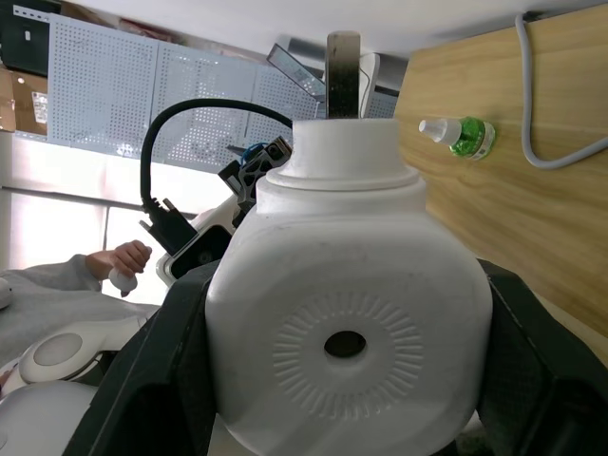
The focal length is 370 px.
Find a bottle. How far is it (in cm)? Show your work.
Location: (469, 137)
Endpoints: (421, 122), (492, 145)
Size in pixels = √((492 − 421)² + (145 − 122)²) = 75 px
Actual size ≈ 8.9 cm
Distance from the camera = focal length × actual size ÷ size in pixels = 370 × 8.9 ÷ 75 = 43.9 cm
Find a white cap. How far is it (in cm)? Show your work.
Location: (444, 130)
Endpoints: (422, 132), (461, 132)
Size in pixels = 461 − 422 = 39 px
Actual size ≈ 4.4 cm
Distance from the camera = focal length × actual size ÷ size in pixels = 370 × 4.4 ÷ 39 = 41.7 cm
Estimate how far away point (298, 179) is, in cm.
7.3
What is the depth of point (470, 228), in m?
0.450
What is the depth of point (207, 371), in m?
0.073
